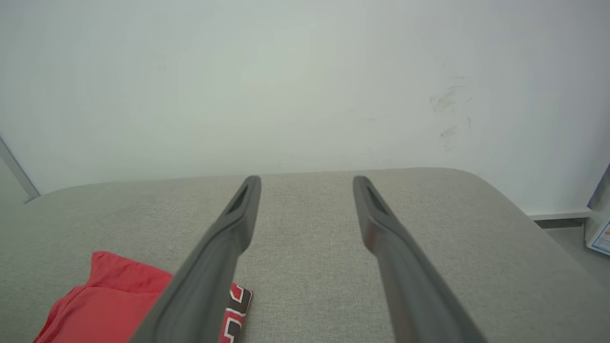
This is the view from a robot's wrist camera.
<question>Range to the garment at [110, 296] in metres? Reply in plain English.</question>
<answer>Close to 0.253 meters.</answer>
<question>How far does the garment at [110, 296] sit from point [394, 185] in metres? Reply in plain English.</question>
<answer>Best guess: 0.459 meters.</answer>
<question>What distance is point [394, 185] from the camera at in metres? Reply in plain English.</question>
<answer>0.455 meters, roughly.</answer>
<question>How far is it from point [266, 241] over to point [94, 211] in metres? Reply in plain English.</question>
<answer>About 0.396 meters.</answer>
<question>Please tell me the depth of point [355, 64] as seen from the camera. Give it in metres. Reply in plain English.</question>
<answer>That's 0.582 meters.</answer>
<question>Determine the distance from point [507, 279] to point [314, 110]. Give it in metres. Reply in plain English.</question>
<answer>I'd say 0.519 meters.</answer>
<question>Can you tell how far point [94, 211] is from the camera in metres? Reply in plain English.</question>
<answer>Depth: 0.462 meters.</answer>
